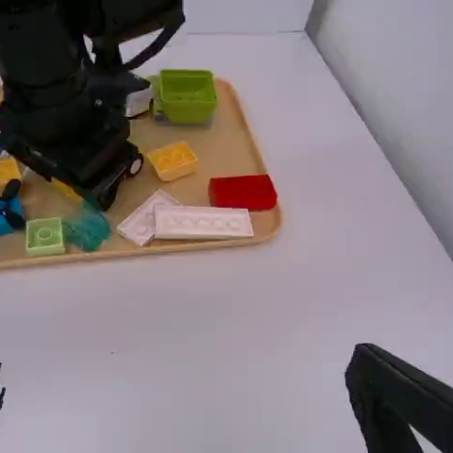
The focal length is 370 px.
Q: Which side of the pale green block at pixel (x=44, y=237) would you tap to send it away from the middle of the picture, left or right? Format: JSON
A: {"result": "right"}
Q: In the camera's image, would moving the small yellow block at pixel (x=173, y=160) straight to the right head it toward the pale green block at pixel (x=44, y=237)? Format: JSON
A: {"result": "no"}
